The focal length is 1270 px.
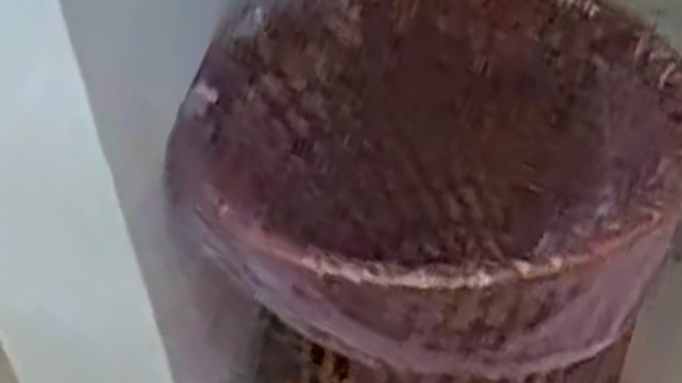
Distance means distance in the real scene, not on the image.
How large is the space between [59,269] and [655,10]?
0.380m

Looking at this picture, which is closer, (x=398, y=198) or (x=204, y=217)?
(x=204, y=217)

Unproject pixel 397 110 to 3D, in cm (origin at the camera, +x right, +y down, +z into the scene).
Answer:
(3.7, -5.3, 83.7)

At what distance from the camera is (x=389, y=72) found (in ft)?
2.697

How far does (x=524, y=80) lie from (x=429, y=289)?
0.754ft

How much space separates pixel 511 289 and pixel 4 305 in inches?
10.55

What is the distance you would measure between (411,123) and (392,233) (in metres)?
0.105

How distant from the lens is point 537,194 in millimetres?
847

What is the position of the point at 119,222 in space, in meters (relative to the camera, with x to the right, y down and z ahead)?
(-0.103, 0.016, 0.626)

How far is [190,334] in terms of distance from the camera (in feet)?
2.287

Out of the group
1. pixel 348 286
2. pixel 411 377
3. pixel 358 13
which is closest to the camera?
pixel 348 286

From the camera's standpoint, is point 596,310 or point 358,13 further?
point 358,13

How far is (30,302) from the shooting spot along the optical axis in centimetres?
67.7

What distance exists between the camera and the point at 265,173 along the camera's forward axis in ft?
2.740

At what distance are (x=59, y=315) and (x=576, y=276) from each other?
0.892 ft

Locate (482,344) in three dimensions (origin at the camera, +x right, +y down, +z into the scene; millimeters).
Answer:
(70, 77, 629)

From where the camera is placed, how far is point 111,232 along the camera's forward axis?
63.1 cm

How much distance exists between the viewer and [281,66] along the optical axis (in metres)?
0.784

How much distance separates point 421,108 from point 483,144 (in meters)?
0.047

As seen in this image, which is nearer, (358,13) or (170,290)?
(170,290)

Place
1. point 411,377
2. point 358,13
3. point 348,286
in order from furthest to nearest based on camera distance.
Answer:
point 358,13, point 411,377, point 348,286

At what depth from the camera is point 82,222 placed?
2.064 ft

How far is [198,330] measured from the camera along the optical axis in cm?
69.7
